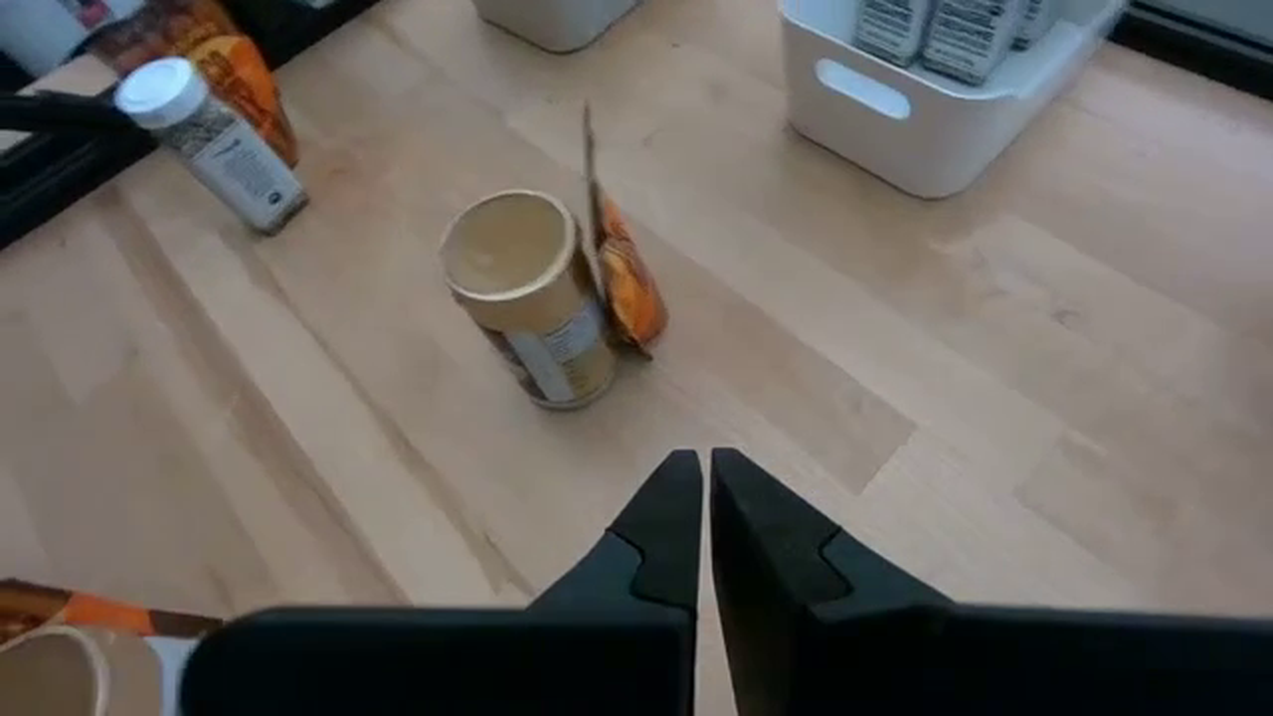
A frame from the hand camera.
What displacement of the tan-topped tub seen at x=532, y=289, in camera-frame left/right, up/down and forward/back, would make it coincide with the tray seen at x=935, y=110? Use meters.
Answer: Right by 0.189 m / up by 0.097 m / forward by 0.066 m.
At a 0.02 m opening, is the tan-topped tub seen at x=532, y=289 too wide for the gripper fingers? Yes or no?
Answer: Yes.
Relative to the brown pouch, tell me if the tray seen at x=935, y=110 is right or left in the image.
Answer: Right.
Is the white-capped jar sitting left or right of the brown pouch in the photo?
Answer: Left.
